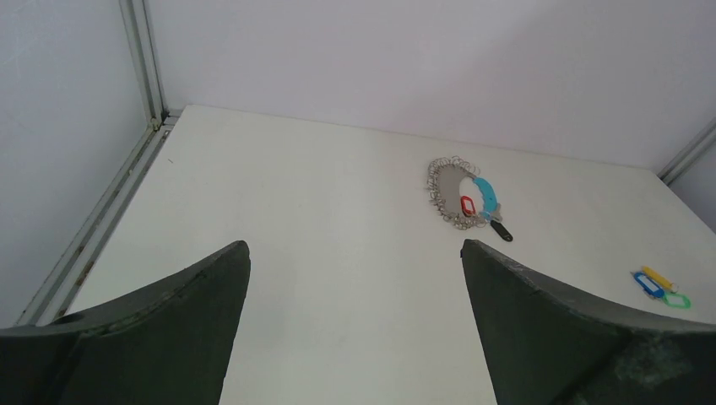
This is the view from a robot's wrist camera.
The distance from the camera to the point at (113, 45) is 55cm.
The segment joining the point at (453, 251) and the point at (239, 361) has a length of 34cm.
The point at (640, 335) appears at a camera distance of 6cm.
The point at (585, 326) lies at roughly 7cm from the camera.
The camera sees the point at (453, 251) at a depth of 57cm.
